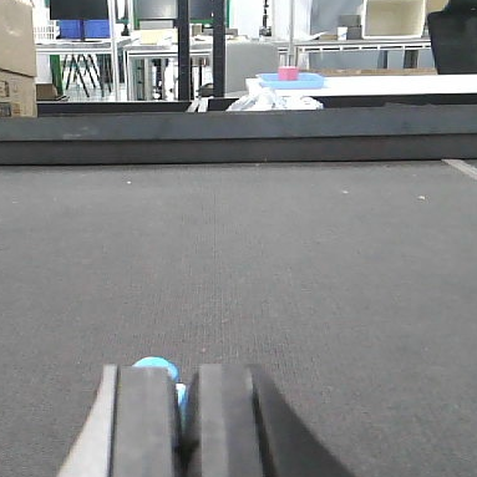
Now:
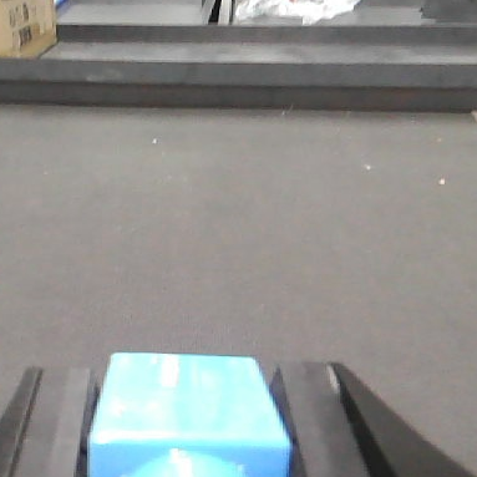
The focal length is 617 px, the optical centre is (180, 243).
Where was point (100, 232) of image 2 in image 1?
[68, 238]
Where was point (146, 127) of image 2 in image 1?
[121, 175]
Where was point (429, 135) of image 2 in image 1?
[403, 172]
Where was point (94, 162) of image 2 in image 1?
[66, 196]
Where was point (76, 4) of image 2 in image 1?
hidden
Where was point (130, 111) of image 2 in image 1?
[105, 167]
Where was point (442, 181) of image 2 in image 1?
[422, 197]
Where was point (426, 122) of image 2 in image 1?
[399, 166]
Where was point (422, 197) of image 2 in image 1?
[404, 207]
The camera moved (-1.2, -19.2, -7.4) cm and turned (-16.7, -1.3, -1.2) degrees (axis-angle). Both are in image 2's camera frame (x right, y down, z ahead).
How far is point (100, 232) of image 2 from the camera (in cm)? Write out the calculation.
Same point in image 1: (68, 238)
Lens distortion: small
Without the rotation = (68, 238) rotated by (16.7, 1.3, 1.2) degrees = (80, 50)
Disparity in y = 50 - 232 = -182 px
Pixels from centre = 50 - 243 = -193 px
Depth = (focal length * move down - pixels from centre * move ahead) / disparity = (617 * (-19.2) - (-193) * (-7.4)) / (-182) = (-11846.4 - 1428.2) / (-182) = -13274.6 / (-182) = 72.9 cm
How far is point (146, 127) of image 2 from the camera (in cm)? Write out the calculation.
Same point in image 1: (121, 175)
Lens distortion: small
Without the rotation = (121, 175) rotated by (16.7, 1.3, 1.2) degrees = (135, -20)
Disparity in y = -20 - 127 = -147 px
Pixels from centre = -20 - 243 = -263 px
Depth = (focal length * move down - pixels from centre * move ahead) / disparity = (617 * (-19.2) - (-263) * (-7.4)) / (-147) = (-11846.4 - 1946.2) / (-147) = -13792.6 / (-147) = 93.8 cm
